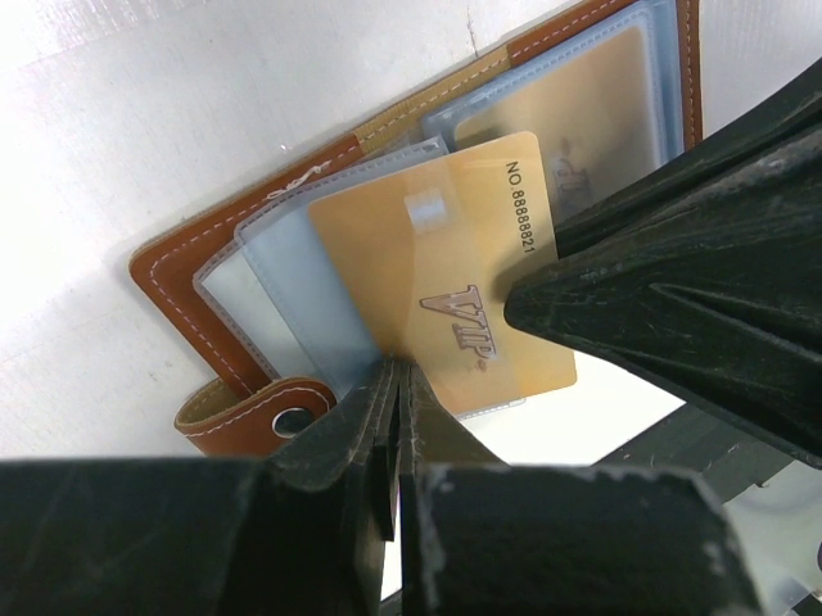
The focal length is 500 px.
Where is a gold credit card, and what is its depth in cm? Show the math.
Pixel: (429, 243)
Edge pixels: (362, 317), (555, 255)
Apparent size = √((555 − 362)² + (317 − 255)²) = 203 px
Actual size ≈ 5.2 cm
Depth = focal length × actual size ÷ apparent size = 500 × 5.2 ÷ 203 = 12.8 cm
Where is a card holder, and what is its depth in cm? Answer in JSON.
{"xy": [163, 266], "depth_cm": 10.9}
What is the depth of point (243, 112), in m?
0.10
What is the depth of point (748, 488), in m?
0.34
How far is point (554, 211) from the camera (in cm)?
13.9
